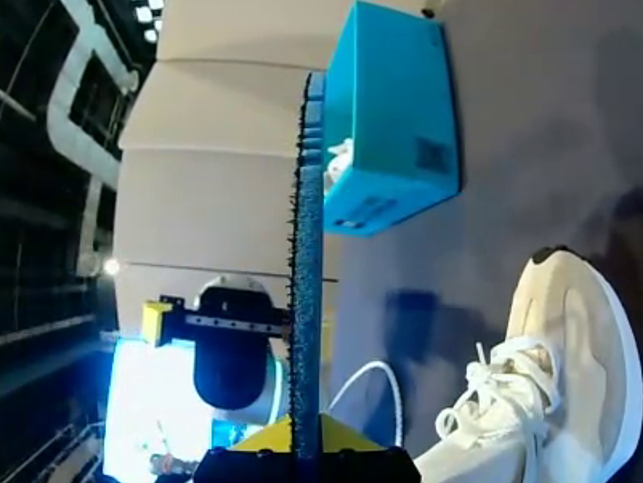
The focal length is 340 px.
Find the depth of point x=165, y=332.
Looks like 260 millimeters.
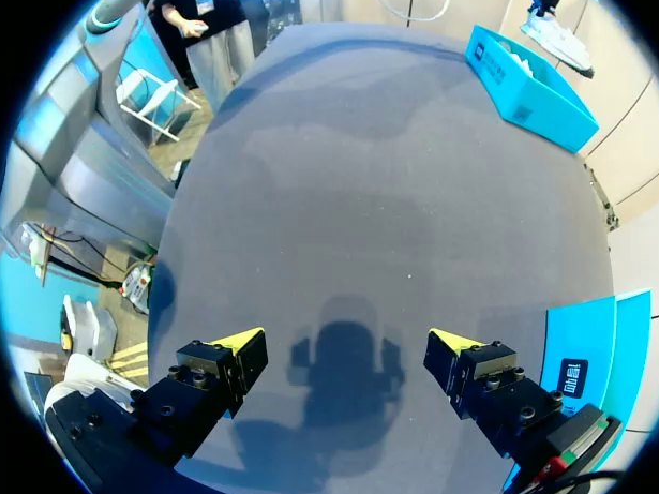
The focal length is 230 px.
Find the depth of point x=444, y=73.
Looks like 392 millimeters.
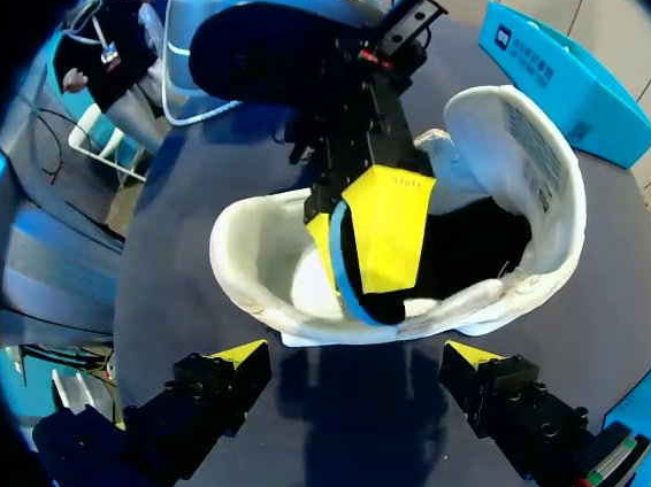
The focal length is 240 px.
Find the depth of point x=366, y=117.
Looks like 77 millimeters.
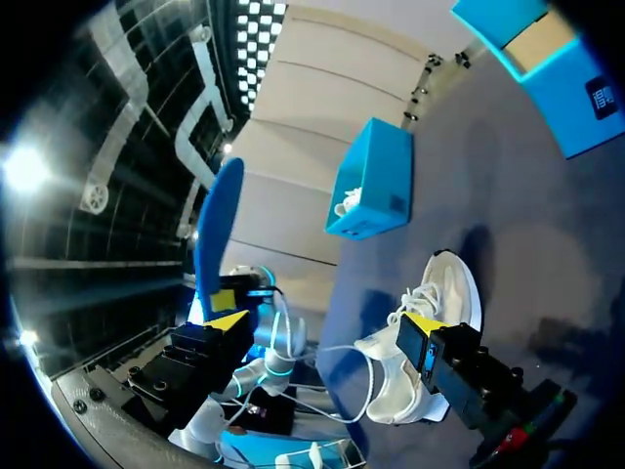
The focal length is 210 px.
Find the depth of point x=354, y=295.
Looks like 729 millimeters.
